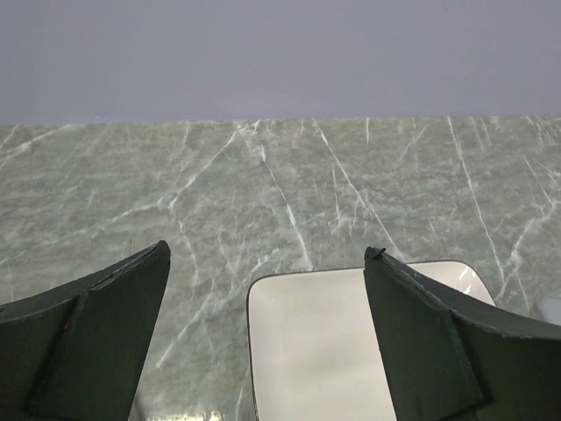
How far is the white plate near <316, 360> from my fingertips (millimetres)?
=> 205mm.
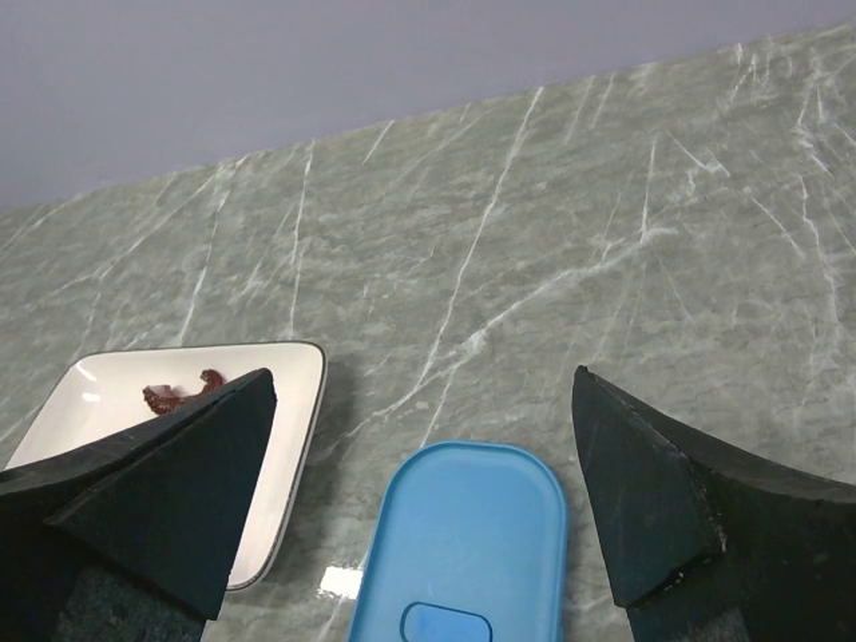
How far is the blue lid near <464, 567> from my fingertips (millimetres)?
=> 158mm.
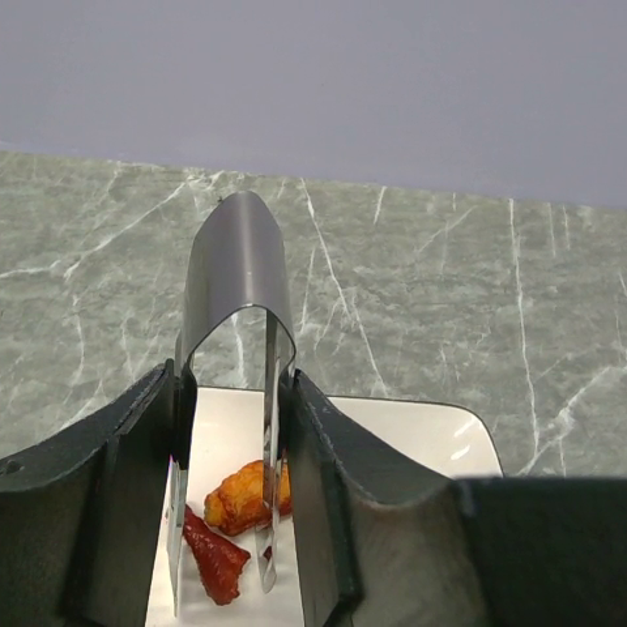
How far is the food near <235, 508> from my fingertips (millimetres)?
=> 184mm.
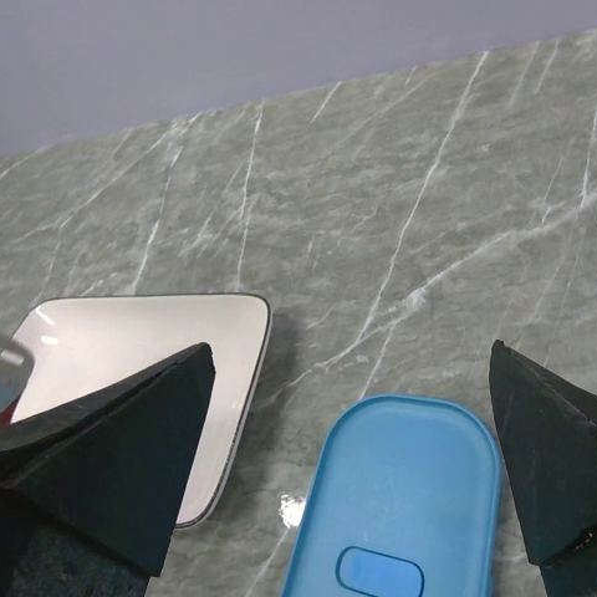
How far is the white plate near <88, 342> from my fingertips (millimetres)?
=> 336mm.
